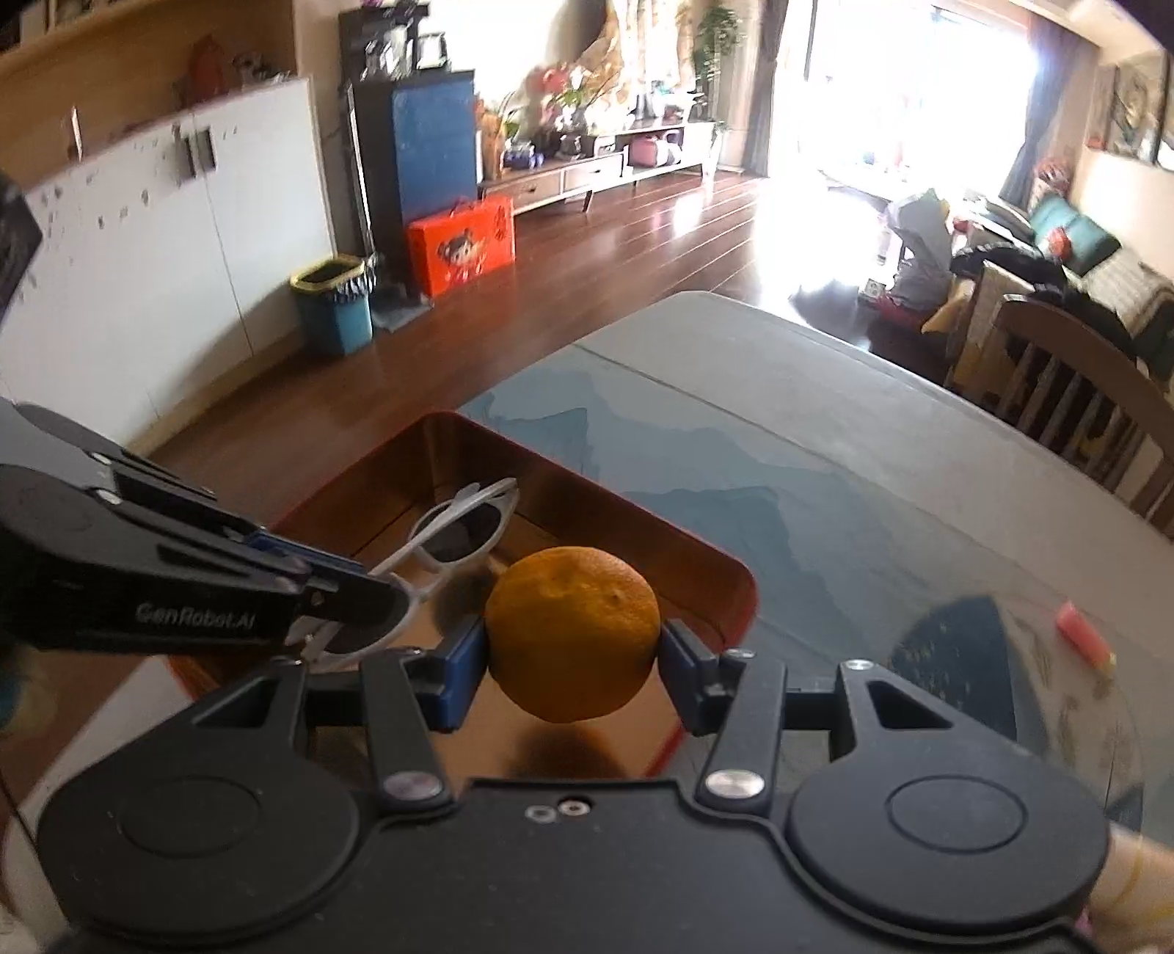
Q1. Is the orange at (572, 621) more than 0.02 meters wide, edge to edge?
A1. Yes

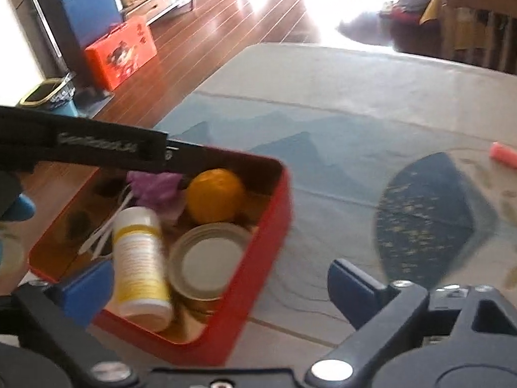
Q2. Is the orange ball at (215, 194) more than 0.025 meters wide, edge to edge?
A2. Yes

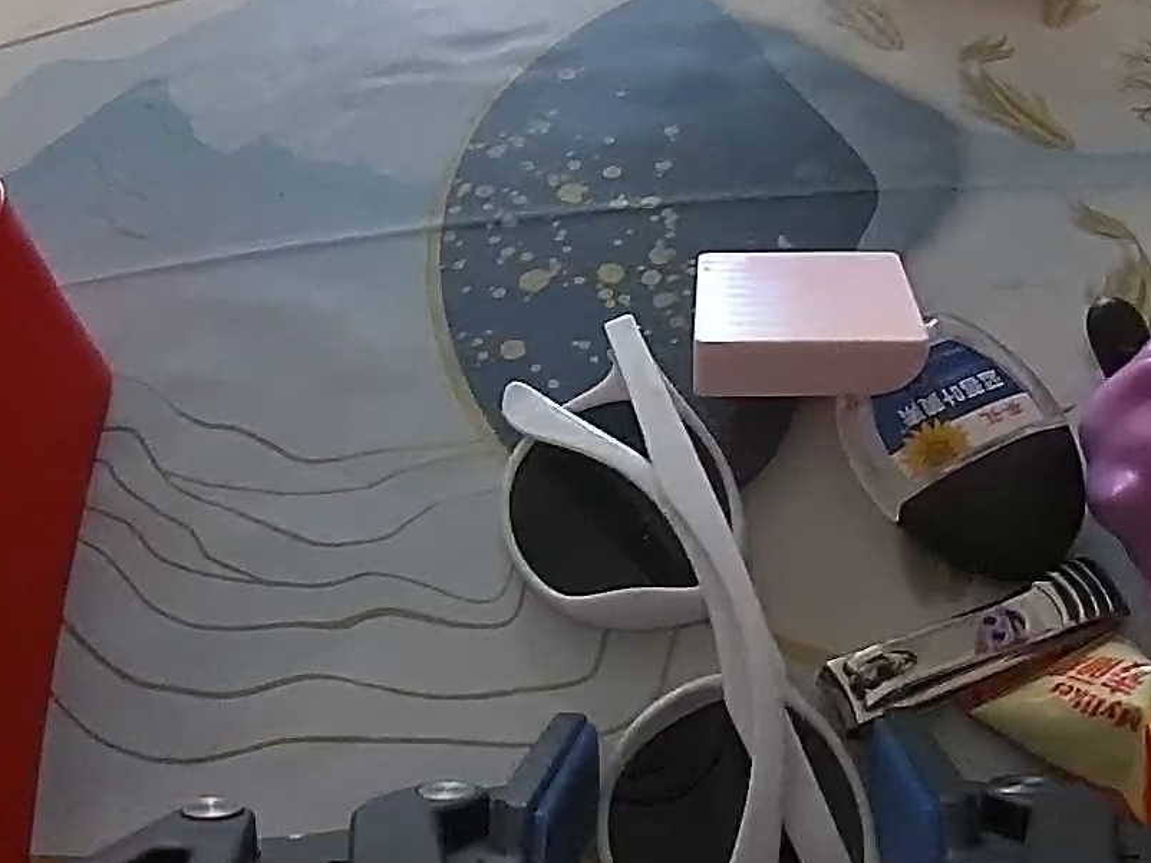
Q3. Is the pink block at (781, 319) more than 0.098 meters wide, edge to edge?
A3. No

